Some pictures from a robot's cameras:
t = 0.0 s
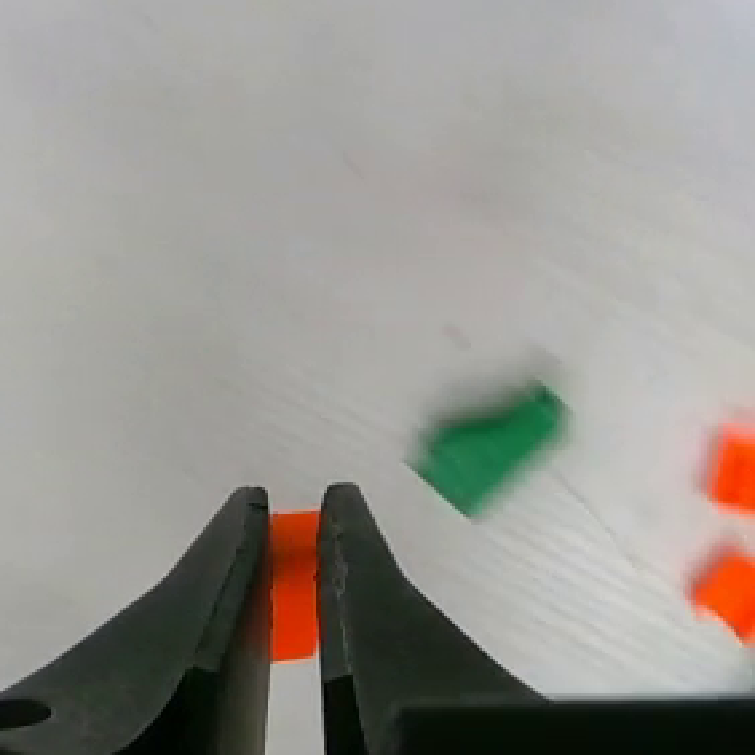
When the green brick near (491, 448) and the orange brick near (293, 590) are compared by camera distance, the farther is the green brick.
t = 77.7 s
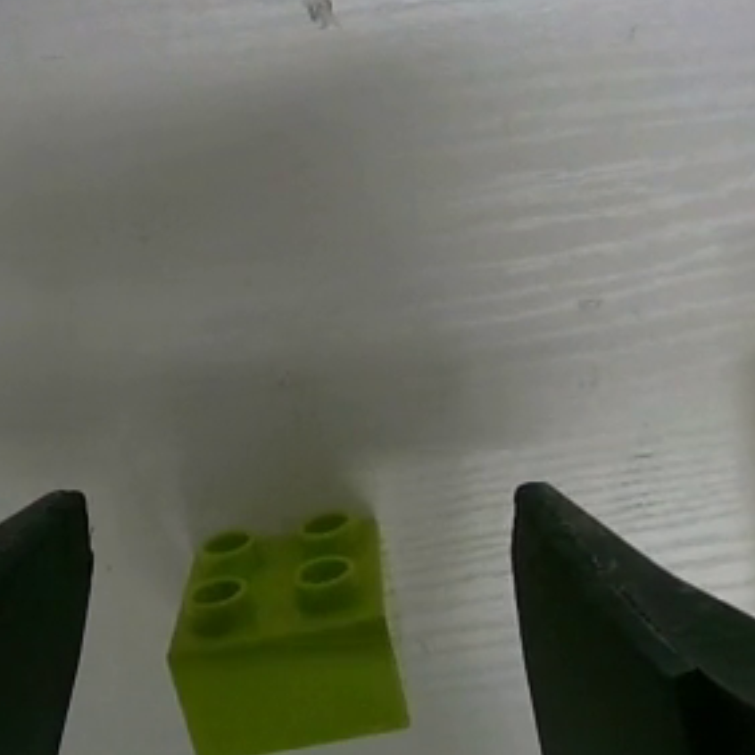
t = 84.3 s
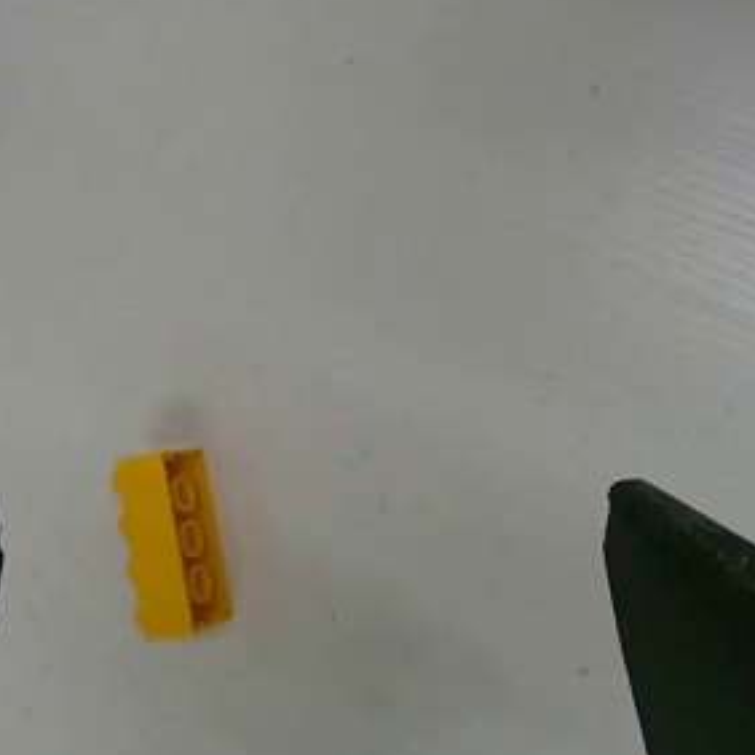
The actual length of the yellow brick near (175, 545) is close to 6 cm.
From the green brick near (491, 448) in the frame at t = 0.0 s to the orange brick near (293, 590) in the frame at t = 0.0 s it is 10 cm.
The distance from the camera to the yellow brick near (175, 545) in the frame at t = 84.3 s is 36 cm.
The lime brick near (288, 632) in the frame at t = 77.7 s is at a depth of 15 cm.
